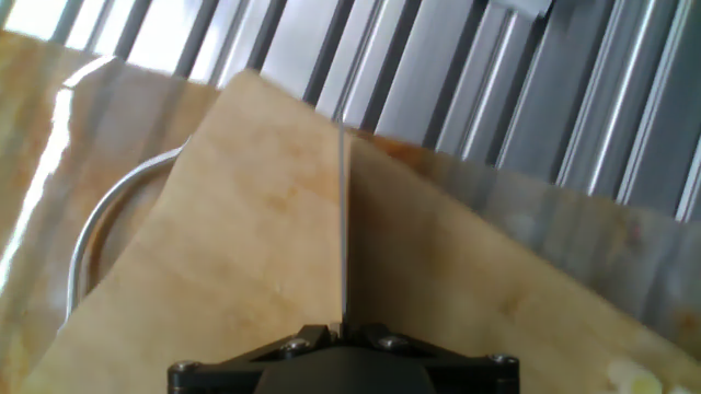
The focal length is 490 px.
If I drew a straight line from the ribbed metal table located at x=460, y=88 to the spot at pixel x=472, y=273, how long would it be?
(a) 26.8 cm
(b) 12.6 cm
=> b
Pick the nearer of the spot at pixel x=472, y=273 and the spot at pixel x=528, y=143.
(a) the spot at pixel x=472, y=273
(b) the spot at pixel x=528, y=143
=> a
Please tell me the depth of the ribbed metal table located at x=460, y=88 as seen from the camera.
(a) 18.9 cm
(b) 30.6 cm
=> b
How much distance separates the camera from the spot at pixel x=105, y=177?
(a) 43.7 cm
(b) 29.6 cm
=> b
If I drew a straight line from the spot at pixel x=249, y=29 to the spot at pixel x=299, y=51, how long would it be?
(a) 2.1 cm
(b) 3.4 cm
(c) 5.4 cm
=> b
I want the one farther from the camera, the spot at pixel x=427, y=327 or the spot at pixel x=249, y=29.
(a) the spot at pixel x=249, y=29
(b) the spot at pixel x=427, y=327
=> a
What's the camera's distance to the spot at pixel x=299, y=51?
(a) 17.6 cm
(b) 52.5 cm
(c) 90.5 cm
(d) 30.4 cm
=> d
